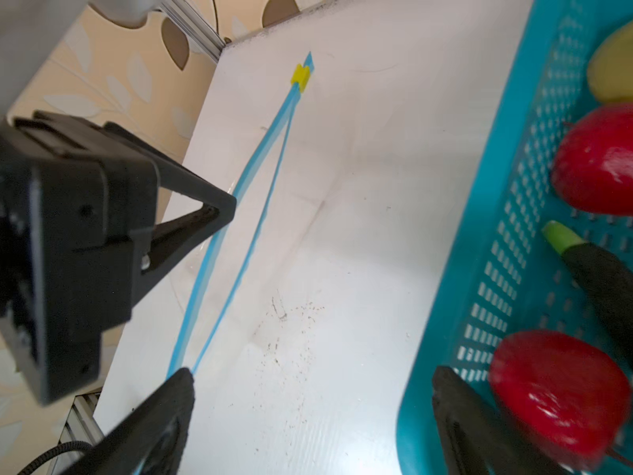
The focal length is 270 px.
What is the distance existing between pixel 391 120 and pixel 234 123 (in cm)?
29.1

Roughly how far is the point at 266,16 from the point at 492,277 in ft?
1.922

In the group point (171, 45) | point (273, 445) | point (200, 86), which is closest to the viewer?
point (273, 445)

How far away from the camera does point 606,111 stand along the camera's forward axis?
15.0 centimetres

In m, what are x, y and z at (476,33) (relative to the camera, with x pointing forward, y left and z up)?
(0.265, -0.161, 0.193)

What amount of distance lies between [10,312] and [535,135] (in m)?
0.240

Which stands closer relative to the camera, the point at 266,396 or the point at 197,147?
the point at 266,396

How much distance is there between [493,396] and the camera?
16.1 cm

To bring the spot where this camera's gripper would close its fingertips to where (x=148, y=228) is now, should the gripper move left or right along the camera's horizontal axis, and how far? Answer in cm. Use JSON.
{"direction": "left", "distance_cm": 5.5}

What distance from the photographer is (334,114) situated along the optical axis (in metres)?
0.339

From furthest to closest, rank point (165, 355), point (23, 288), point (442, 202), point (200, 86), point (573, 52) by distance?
point (200, 86) → point (165, 355) → point (442, 202) → point (573, 52) → point (23, 288)

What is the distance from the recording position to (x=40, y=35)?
3.28 inches

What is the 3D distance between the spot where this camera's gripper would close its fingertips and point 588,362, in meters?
0.149

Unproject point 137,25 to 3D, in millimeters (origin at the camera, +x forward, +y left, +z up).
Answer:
(497, 343, 382)

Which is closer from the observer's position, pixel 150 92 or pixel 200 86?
pixel 150 92

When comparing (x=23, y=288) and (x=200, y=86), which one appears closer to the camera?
(x=23, y=288)

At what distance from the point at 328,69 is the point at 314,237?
9.04 inches

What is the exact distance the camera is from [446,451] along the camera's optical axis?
0.282ft

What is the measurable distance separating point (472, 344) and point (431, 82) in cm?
24.9

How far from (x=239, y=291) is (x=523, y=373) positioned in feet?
0.961

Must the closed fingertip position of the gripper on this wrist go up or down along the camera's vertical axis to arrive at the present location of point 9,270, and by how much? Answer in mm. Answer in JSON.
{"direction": "up", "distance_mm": 39}

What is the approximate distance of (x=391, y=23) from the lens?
12.94 inches

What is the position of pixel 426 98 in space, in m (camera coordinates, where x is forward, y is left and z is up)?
(0.276, -0.115, 0.136)

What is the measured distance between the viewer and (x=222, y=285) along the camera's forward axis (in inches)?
14.57

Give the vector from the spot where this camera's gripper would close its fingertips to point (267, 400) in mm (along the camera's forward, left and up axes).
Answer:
(192, 50, -114)

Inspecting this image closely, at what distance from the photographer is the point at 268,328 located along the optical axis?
31.0cm

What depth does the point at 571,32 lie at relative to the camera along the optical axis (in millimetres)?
160
